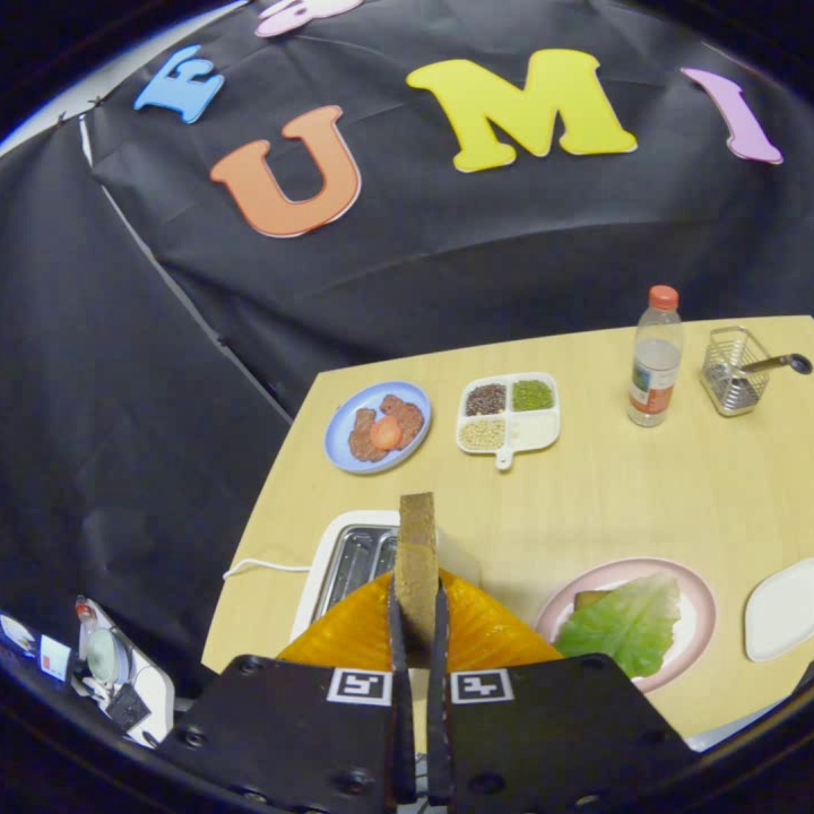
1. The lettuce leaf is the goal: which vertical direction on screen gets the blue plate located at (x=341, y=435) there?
Down
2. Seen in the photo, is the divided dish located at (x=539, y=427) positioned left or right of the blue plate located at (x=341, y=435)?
Right
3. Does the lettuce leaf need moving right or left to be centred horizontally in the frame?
Left
